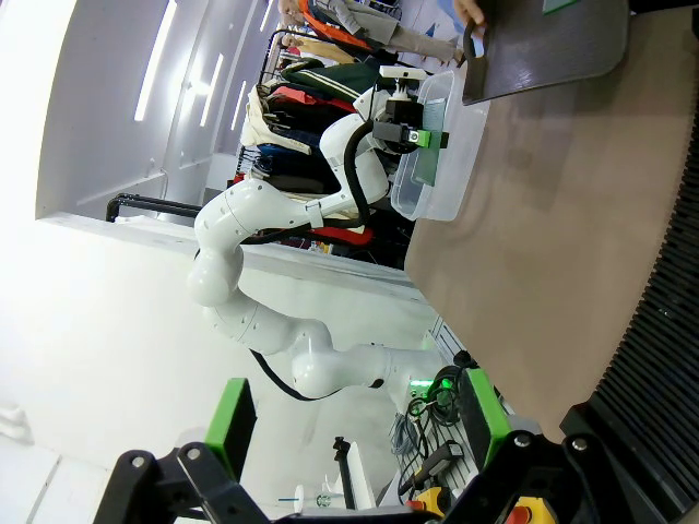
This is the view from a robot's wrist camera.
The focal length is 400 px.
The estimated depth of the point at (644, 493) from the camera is 24 centimeters.
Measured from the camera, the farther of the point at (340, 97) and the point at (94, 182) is the point at (94, 182).
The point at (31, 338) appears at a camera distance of 184 centimeters.
